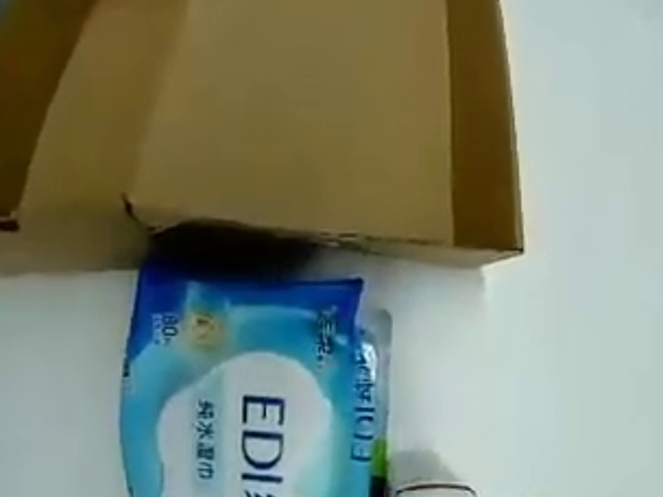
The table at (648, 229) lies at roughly 22.8 centimetres from the camera.
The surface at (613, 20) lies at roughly 28.0 centimetres from the camera.
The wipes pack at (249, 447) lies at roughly 17.5 centimetres from the camera.
